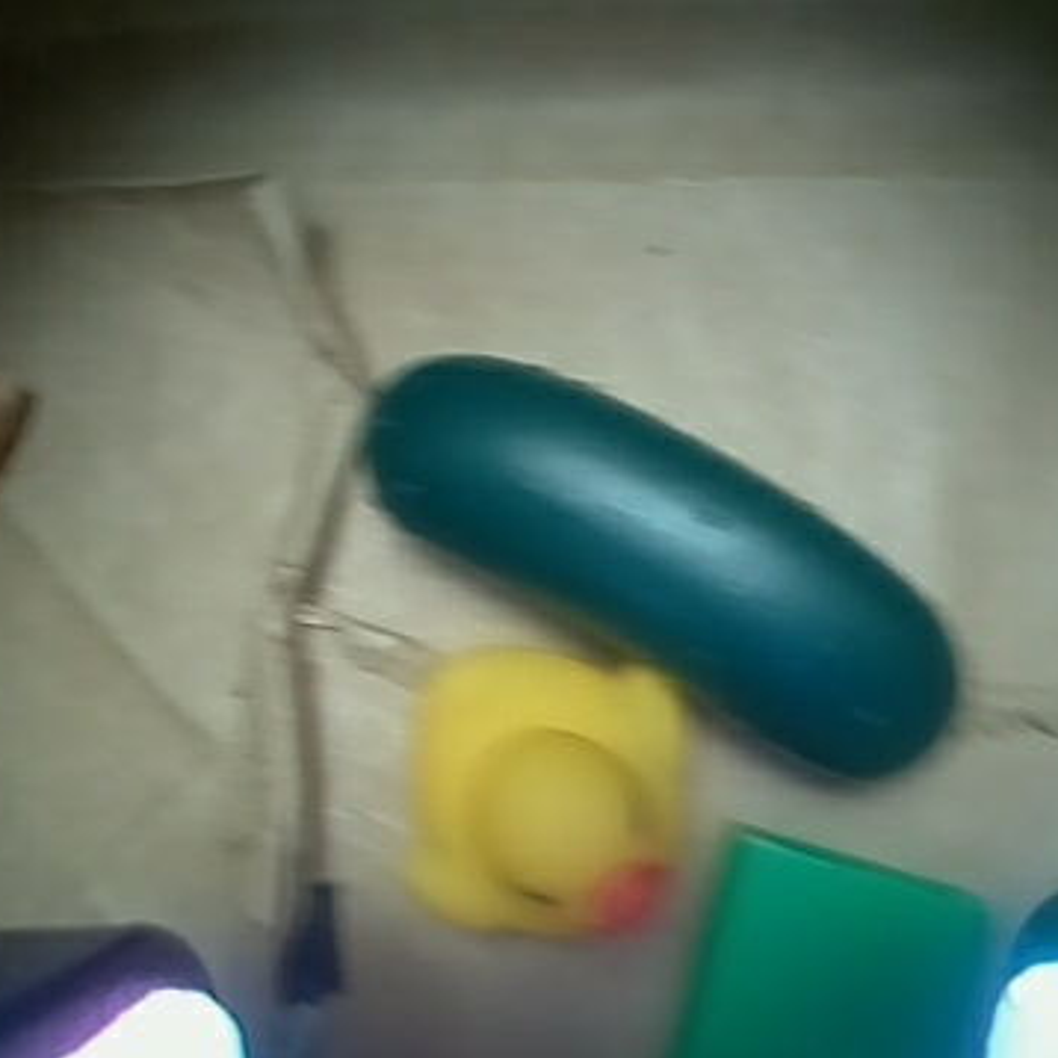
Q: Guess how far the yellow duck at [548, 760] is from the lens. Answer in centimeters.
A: About 9.9 cm
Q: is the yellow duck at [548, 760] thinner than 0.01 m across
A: Nope
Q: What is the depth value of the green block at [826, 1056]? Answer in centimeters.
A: About 10.5 cm
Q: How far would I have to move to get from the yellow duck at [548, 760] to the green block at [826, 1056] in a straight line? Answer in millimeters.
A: About 45 mm
